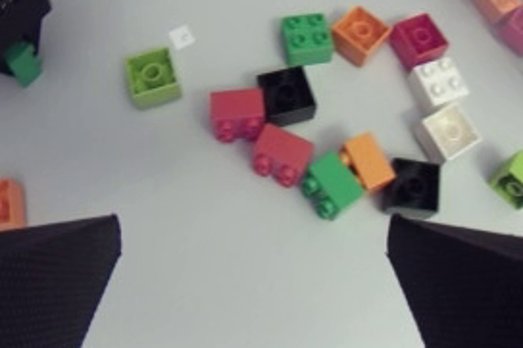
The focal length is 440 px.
**Question:** If a divider is placed between the pink brick near 420,43 and the lime green brick near 522,177, on which side of it in the image does the pink brick near 420,43 end up, left or right?
A: left B: right
**Answer:** A

**Question:** Spin the picture a full turn in its own plane. Which side of the lime green brick near 522,177 is the pink brick near 420,43 on then, left or right?
A: right B: left
**Answer:** B

